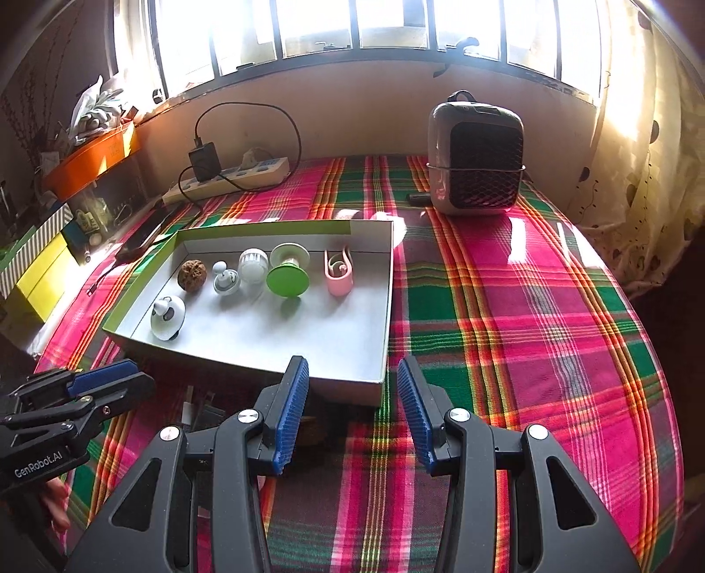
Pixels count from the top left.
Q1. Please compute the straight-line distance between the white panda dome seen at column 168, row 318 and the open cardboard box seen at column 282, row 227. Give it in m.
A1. approx. 0.132 metres

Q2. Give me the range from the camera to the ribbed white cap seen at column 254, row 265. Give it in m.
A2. approx. 0.220 metres

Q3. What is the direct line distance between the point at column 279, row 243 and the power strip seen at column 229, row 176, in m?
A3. approx. 0.258 metres

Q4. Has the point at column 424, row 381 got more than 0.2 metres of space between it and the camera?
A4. no

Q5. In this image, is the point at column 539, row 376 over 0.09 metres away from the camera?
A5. yes

